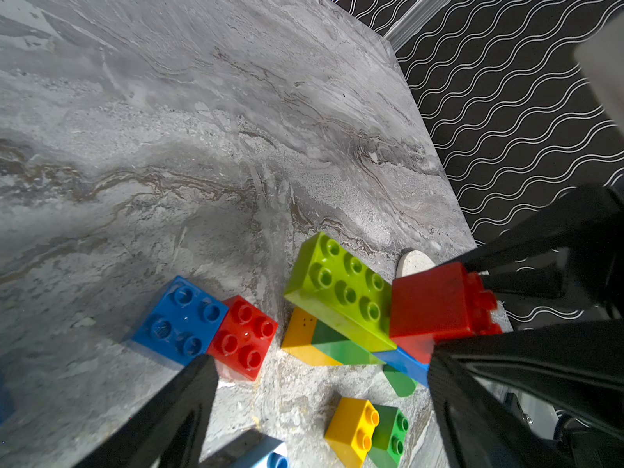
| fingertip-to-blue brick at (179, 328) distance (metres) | 0.076 |
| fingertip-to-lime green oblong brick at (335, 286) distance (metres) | 0.039 |
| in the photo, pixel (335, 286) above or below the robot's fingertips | above |
